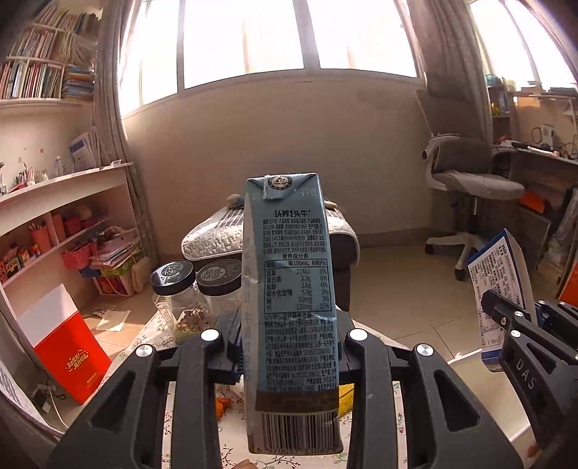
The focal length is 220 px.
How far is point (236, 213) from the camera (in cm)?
85.6
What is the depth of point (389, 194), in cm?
122.0
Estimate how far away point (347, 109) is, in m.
1.04
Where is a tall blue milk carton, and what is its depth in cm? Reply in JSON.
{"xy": [291, 289], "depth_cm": 7.5}
